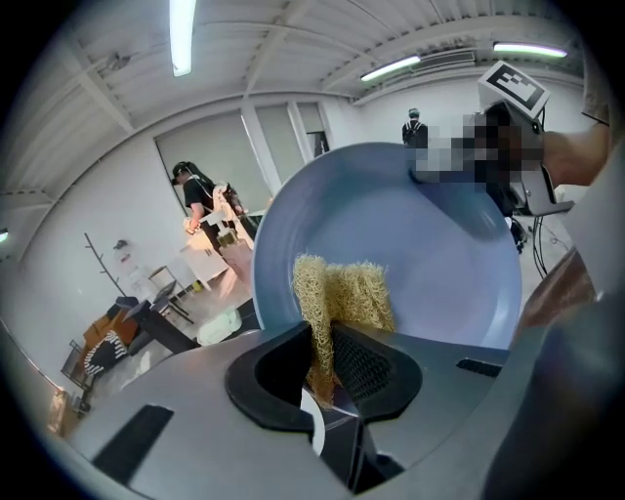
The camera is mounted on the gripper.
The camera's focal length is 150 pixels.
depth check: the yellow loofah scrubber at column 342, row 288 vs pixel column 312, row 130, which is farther pixel column 312, row 130
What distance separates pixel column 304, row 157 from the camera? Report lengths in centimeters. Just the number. 297
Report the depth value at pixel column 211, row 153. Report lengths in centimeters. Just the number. 194
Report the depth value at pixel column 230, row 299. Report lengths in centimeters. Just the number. 164
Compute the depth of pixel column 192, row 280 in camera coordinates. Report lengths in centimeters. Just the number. 208
